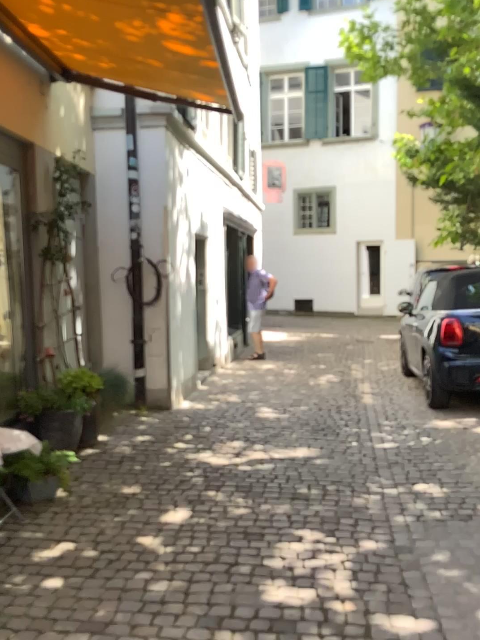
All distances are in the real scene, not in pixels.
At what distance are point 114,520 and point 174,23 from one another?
271 centimetres

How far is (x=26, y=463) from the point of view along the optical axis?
4.29 metres

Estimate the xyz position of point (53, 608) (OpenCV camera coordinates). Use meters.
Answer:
(-0.77, 1.19, 2.92)

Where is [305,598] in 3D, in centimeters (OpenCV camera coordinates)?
(28, 119, 299)

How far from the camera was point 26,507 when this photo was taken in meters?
4.11

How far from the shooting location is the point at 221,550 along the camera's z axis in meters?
3.50

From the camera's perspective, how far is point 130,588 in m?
3.10

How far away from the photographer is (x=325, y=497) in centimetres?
434

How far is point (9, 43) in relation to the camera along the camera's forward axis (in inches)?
194

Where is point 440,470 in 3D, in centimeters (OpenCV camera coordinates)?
(139, 104, 482)

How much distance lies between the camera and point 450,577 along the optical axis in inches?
124

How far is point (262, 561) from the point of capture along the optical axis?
11.1ft

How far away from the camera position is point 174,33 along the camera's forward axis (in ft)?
13.0
